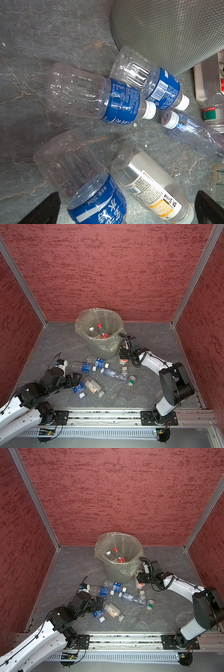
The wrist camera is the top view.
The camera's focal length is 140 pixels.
The up/down offset of the blue-labelled bottle at (96, 207) from the tool axis, in the end effector's frame, is 59 mm down.
The forward distance from the fingertips along the gripper's axis to the blue-labelled bottle at (96, 207) is 34 mm.
With the gripper as reference, the white-and-orange-labelled bottle at (153, 194) sits to the right.
The left/right displacement of the blue-labelled bottle at (96, 207) relative to the tool tip is 32 mm to the left.
The approach-axis offset between the TCP and the white-and-orange-labelled bottle at (153, 194) is 68 mm.
